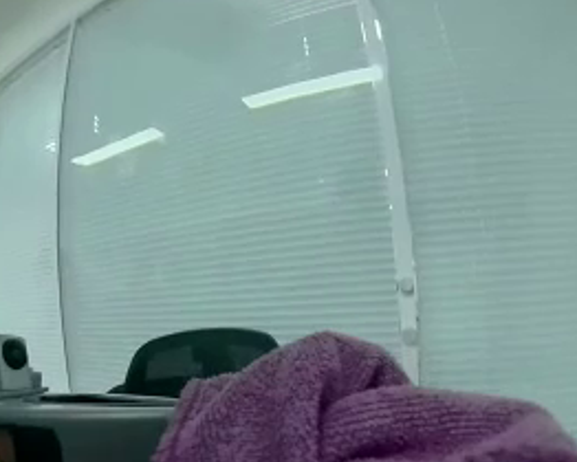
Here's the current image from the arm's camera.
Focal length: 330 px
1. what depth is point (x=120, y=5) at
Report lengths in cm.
110.7
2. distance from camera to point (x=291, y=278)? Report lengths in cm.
73.5
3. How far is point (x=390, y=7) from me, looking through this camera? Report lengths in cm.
77.0
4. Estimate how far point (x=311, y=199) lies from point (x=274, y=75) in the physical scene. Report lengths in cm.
34.6
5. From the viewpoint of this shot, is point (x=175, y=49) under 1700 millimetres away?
Yes.
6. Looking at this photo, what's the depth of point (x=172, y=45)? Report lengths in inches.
38.1
